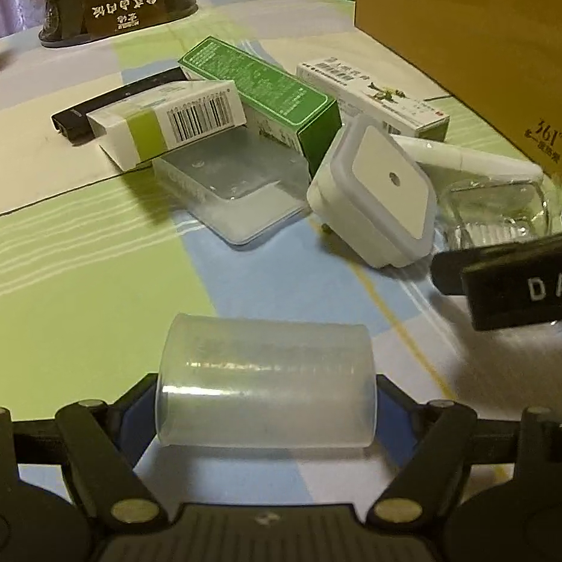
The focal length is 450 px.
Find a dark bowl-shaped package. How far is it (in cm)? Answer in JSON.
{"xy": [115, 3], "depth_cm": 44.7}
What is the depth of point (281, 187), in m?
0.252
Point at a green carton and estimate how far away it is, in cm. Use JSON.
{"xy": [260, 94], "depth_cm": 23.3}
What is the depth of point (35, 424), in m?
0.089
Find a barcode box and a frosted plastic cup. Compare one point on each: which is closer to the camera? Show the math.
Barcode box: pixel (174, 121), depth ≈ 21.2 cm
Frosted plastic cup: pixel (265, 384), depth ≈ 13.7 cm
Depths: 13.7 < 21.2
Closer to the camera: frosted plastic cup
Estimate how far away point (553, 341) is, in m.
0.188
